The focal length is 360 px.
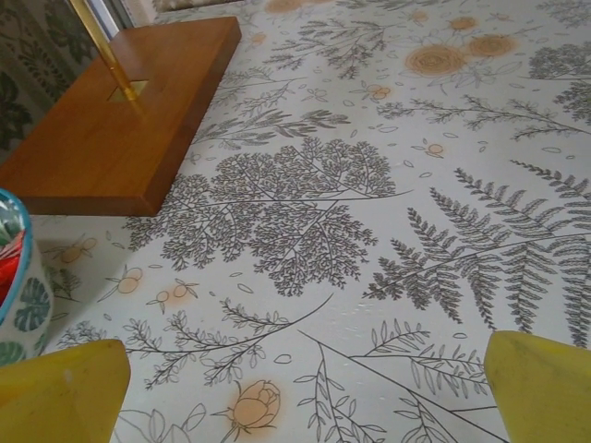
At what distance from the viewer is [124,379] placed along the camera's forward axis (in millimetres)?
94

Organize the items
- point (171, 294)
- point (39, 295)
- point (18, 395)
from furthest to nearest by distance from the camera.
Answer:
point (171, 294) → point (39, 295) → point (18, 395)

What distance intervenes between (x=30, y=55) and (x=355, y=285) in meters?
0.371

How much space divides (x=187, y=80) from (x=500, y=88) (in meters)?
0.216

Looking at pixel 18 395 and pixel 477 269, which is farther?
pixel 477 269

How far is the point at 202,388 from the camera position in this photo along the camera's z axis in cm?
14.8

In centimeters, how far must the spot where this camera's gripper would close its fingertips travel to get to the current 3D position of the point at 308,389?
5.6

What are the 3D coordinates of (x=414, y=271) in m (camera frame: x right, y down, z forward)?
(0.052, 0.022, 0.163)

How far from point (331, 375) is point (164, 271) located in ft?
0.329

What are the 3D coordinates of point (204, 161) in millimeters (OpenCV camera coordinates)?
(-61, -40, 234)

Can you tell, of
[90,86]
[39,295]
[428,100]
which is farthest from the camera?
[90,86]

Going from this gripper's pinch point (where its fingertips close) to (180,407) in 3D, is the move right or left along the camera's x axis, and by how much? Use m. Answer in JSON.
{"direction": "left", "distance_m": 0.050}

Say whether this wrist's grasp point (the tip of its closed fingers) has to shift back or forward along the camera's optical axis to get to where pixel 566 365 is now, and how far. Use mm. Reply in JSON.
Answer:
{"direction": "back", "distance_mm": 23}

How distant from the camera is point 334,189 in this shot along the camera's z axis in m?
0.200

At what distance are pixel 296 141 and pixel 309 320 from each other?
0.119 meters

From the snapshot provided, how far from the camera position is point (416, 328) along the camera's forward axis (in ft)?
0.484

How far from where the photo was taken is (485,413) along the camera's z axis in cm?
12.5

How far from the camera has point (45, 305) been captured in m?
0.152

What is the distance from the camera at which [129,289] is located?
0.184 meters

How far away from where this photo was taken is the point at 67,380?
0.073m

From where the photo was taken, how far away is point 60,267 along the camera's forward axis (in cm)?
20.1

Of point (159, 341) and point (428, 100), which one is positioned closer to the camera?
point (159, 341)

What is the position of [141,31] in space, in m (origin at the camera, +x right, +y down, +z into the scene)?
(-0.146, -0.178, 0.332)

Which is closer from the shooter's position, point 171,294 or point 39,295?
point 39,295

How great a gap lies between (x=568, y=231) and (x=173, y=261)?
0.191 metres

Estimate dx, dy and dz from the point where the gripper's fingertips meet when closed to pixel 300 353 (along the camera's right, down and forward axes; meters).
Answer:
(-0.001, 0.021, 0.056)

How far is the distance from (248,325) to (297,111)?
15.3cm
